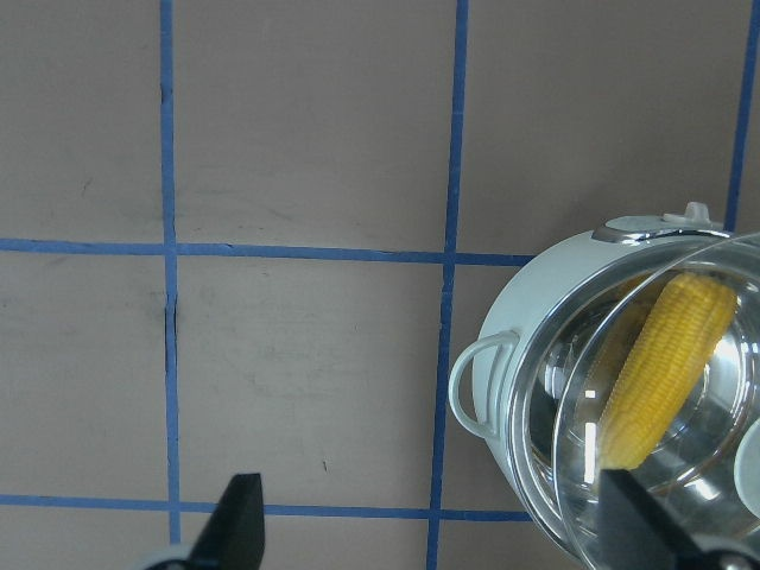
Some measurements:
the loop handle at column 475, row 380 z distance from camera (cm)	43
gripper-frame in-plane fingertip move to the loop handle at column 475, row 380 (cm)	right 6, then down 4
